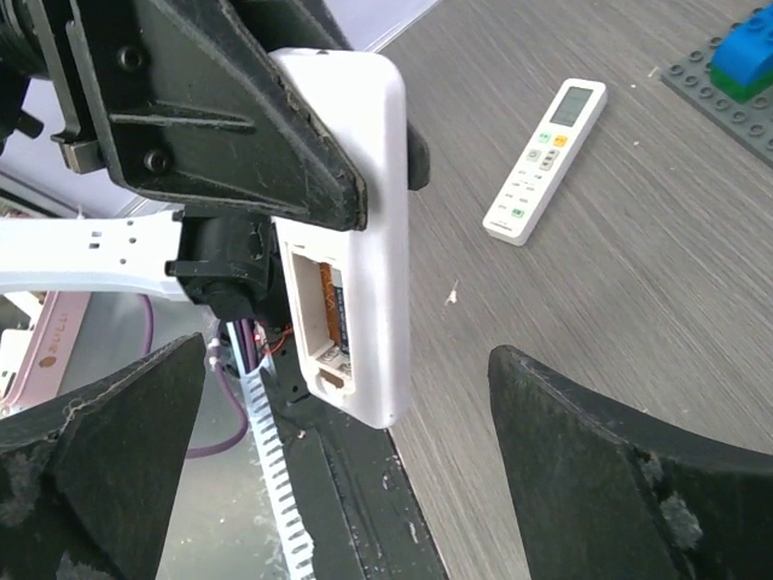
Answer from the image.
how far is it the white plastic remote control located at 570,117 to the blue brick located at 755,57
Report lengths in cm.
Taking depth into account, the white plastic remote control located at 570,117 and the blue brick located at 755,57 are 12.2 cm apart.
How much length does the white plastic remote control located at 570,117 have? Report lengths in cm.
End to end, the white plastic remote control located at 570,117 spans about 15.2 cm.
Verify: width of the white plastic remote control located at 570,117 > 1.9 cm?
yes
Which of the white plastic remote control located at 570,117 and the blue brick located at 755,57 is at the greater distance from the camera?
Seen from the camera, of the white plastic remote control located at 570,117 and the blue brick located at 755,57 the further one is the white plastic remote control.
